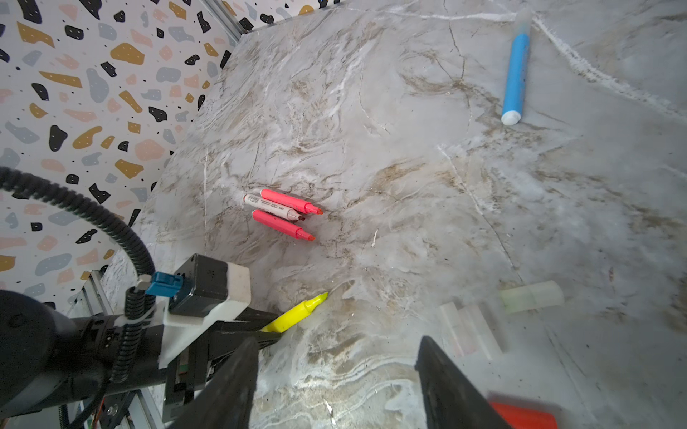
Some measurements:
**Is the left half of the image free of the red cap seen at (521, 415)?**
yes

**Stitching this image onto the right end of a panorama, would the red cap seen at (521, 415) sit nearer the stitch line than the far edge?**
no

